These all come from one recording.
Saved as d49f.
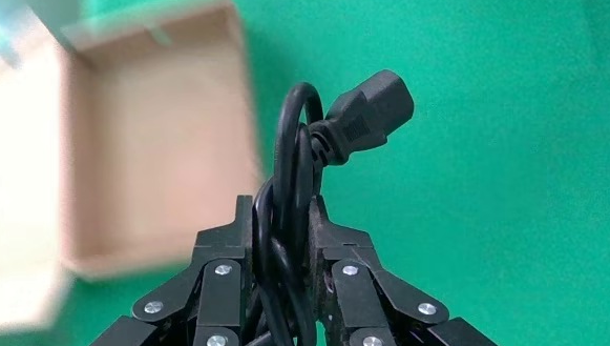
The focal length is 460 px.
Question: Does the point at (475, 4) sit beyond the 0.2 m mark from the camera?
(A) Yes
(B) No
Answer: A

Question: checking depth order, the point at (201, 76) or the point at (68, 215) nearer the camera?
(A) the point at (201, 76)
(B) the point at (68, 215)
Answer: B

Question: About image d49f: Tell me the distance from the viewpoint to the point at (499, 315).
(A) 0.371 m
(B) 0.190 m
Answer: A

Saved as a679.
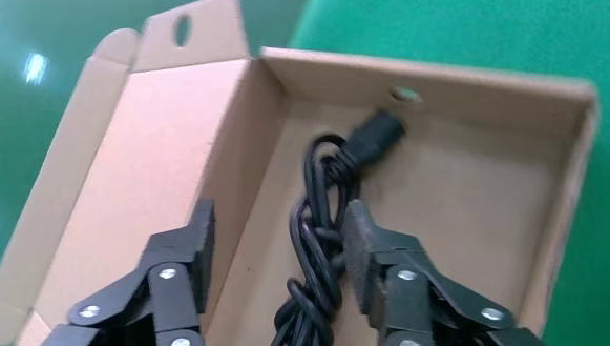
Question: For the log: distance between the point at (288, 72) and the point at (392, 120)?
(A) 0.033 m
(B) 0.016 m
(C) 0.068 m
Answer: C

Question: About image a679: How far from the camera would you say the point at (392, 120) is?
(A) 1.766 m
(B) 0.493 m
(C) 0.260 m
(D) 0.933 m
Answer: C

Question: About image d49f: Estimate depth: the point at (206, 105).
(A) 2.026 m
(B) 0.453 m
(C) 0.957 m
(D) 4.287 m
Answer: B

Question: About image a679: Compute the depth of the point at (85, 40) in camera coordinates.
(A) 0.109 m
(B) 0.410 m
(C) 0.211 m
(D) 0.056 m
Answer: B

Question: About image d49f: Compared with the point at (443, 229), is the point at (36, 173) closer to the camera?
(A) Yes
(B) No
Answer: B

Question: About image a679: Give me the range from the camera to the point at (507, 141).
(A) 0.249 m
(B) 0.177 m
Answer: A

